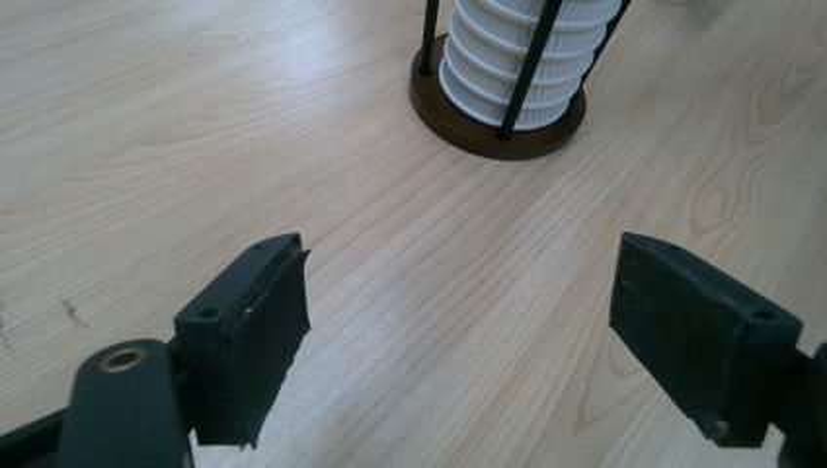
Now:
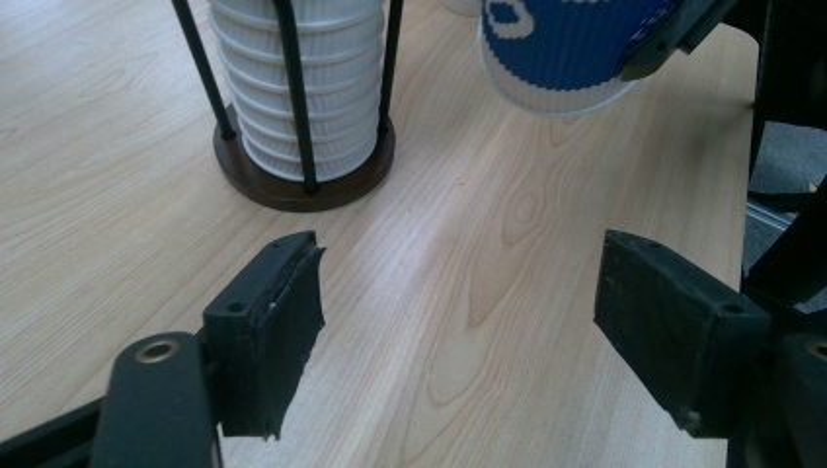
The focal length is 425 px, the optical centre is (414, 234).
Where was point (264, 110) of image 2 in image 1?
[490, 39]
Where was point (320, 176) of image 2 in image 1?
[517, 124]
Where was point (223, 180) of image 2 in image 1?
[412, 112]
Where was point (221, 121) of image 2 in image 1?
[424, 53]
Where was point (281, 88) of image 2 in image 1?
[524, 19]
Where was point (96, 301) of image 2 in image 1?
[296, 197]
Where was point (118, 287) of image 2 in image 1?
[315, 189]
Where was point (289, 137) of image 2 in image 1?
[505, 74]
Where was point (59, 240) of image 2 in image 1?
[267, 137]
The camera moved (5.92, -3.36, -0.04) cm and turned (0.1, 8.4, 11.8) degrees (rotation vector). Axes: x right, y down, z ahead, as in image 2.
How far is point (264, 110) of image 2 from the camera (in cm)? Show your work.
Match in image 1: (490, 39)
Lens distortion: small
With the camera's turn undone = (490, 39) rotated by (-0.1, -8.4, -11.8) degrees = (387, 37)
Shift in x = 387 - 264 = 123 px
Pixels from centre = 387 - 414 = -27 px
Depth = (focal length * move right - pixels from centre * move ahead) / shift = (425 * 5.92 - (-27) * (-0.04)) / 123 = (2516 - 1.08) / 123 = 2514.92 / 123 = 20.4 cm
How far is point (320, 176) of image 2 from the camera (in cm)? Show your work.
Match in image 1: (517, 124)
Lens distortion: small
With the camera's turn undone = (517, 124) rotated by (-0.1, -8.4, -11.8) degrees = (429, 115)
Shift in x = 429 - 320 = 109 px
Pixels from centre = 429 - 414 = 15 px
Depth = (focal length * move right - pixels from centre * move ahead) / shift = (425 * 5.92 - 15 * (-0.04)) / 109 = (2516 - (-0.6)) / 109 = 2516.6 / 109 = 23.1 cm
